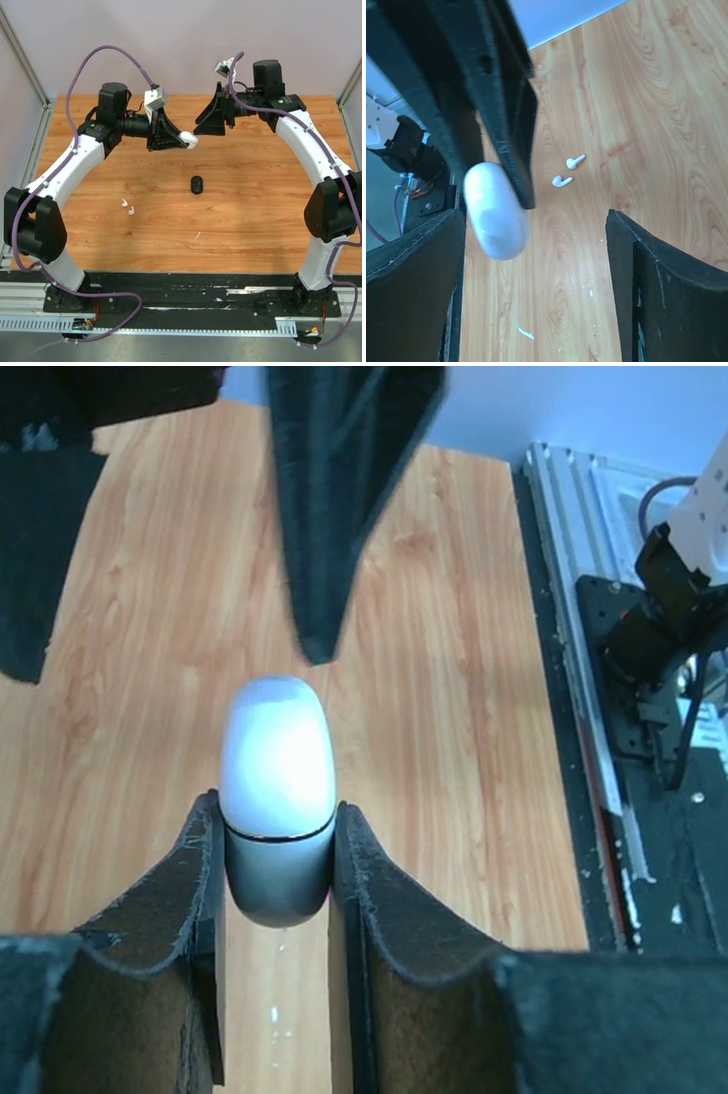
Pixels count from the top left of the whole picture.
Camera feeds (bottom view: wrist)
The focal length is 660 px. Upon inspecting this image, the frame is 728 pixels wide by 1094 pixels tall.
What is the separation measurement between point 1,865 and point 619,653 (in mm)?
506

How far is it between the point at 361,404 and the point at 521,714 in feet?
1.490

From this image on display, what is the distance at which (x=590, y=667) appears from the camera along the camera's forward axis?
1.958ft

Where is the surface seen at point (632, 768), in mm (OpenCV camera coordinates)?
(216, 32, 556)

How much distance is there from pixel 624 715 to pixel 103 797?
422mm

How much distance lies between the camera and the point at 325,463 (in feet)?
0.364

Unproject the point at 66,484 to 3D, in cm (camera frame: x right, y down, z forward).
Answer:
(-7.3, -6.0, 15.4)

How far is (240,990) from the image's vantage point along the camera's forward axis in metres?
0.379

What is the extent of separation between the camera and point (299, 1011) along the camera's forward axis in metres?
0.384

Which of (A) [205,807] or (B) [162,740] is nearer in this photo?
(A) [205,807]

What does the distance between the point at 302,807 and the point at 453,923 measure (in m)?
0.040

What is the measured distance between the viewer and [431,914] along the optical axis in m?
0.089

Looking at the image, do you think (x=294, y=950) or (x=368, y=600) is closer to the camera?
(x=294, y=950)

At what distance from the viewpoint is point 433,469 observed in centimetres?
69.8

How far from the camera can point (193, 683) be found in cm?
47.9

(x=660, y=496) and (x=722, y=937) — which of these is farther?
(x=660, y=496)

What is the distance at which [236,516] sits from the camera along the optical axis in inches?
22.86
